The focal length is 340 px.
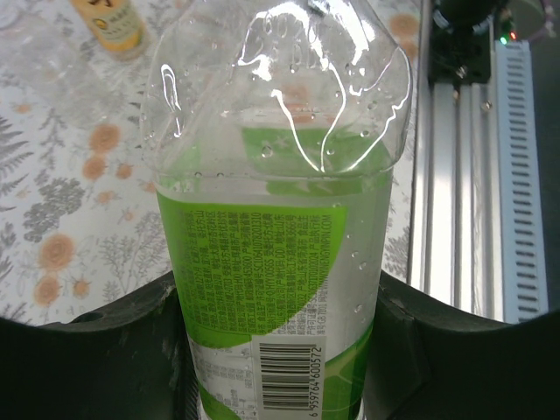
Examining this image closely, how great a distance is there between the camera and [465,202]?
1.199 feet

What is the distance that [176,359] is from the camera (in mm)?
90

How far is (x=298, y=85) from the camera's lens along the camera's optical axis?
0.067 metres

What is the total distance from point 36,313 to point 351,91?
1.376 ft

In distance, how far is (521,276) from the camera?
0.337 metres

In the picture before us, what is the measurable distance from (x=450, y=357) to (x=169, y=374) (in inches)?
2.57

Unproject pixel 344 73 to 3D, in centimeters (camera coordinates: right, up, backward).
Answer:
(1.3, 2.7, -6.8)

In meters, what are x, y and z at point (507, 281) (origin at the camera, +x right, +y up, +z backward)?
(0.229, -0.070, -0.337)

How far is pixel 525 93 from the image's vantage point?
15.80 inches

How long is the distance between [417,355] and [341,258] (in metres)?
0.024

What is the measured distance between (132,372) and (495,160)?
42.2cm

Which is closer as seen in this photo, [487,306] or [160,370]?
[160,370]

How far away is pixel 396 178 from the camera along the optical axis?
379 mm

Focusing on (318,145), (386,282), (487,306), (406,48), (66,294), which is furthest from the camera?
(406,48)

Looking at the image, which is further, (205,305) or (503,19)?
(503,19)

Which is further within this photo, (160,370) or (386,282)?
(386,282)

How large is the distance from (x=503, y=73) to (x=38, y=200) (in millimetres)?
578

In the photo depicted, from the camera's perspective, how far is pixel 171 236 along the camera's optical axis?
0.076m

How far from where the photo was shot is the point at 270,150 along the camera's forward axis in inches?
2.52

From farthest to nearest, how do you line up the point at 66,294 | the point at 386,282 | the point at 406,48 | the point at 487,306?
1. the point at 406,48
2. the point at 66,294
3. the point at 487,306
4. the point at 386,282

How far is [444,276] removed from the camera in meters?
0.343

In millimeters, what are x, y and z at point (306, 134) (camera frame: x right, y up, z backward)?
(6, 14, -64)

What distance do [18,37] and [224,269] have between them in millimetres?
472
